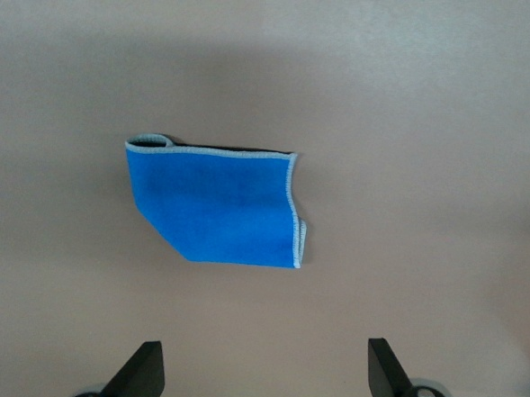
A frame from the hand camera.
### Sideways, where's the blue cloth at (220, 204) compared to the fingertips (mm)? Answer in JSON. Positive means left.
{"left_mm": 59}

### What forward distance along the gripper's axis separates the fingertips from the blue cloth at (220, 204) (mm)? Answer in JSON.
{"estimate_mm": 204}

